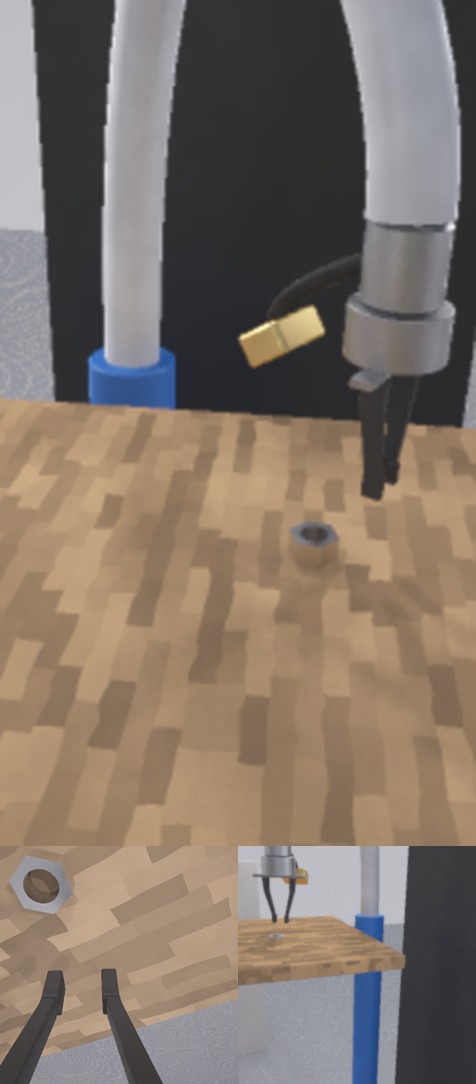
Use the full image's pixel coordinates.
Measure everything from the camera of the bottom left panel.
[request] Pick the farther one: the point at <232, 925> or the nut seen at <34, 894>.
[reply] The farther one is the point at <232, 925>.
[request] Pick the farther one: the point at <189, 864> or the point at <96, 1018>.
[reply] The farther one is the point at <96, 1018>.
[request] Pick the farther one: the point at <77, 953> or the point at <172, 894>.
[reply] The farther one is the point at <77, 953>.
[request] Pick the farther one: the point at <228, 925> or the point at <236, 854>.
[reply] The farther one is the point at <228, 925>.
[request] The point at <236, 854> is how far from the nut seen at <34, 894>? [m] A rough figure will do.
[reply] My estimate is 0.12 m.
